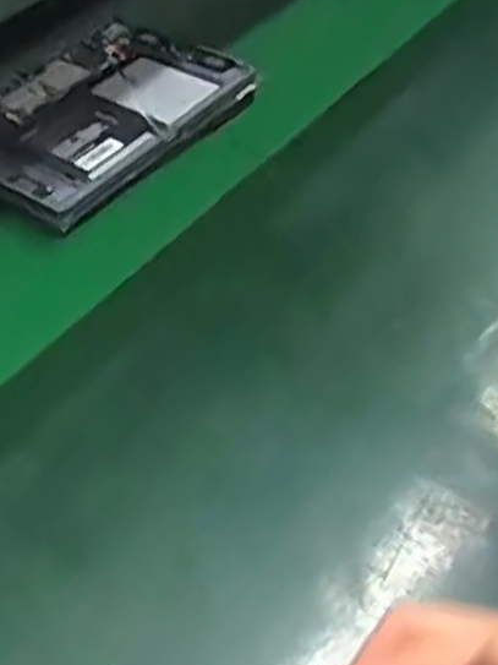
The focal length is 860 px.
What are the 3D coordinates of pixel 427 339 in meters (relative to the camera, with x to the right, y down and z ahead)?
(0.113, 0.006, 0.570)

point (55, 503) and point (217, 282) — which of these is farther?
point (217, 282)

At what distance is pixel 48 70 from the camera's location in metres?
0.73

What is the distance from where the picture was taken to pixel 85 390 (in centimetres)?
50.3

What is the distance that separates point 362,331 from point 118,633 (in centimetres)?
25.8

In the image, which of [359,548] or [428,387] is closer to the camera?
[359,548]

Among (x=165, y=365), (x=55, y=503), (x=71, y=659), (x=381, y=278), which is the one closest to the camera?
(x=71, y=659)

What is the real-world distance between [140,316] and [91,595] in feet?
0.63

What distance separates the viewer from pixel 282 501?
47.7 cm

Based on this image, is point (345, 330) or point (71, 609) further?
point (345, 330)

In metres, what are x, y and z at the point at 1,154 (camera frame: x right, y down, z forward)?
(-0.193, -0.138, 0.658)

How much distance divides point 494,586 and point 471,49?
583 mm

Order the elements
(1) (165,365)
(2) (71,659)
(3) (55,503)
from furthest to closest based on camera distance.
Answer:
(1) (165,365), (3) (55,503), (2) (71,659)

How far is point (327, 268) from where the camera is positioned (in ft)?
1.98

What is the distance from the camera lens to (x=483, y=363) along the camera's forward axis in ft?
1.84

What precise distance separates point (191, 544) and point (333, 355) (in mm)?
168

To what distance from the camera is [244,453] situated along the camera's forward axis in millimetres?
495

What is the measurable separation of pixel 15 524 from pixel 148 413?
107mm

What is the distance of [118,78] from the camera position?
2.292 ft

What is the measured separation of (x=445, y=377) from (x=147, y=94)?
0.34 m

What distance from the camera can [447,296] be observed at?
59.9 cm

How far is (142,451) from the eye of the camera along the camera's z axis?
48.6 centimetres

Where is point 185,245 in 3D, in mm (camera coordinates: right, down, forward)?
(-43, -58, 575)
